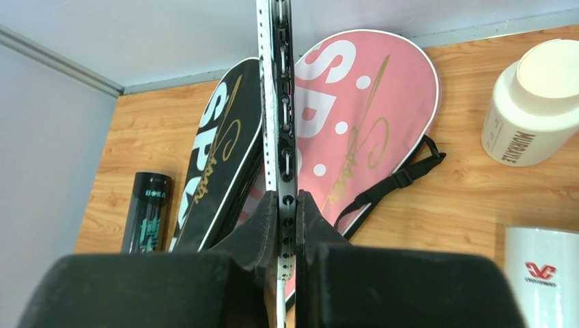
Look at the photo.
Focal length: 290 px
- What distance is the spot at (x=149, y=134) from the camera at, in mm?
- About 670 millimetres
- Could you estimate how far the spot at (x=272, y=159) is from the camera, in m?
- About 0.115 metres
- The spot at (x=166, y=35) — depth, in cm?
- About 53.7 centimetres
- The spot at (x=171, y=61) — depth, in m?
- About 0.622 metres
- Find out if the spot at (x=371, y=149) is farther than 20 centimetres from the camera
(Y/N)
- Y
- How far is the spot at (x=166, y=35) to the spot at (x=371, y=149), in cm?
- About 42.5 centimetres
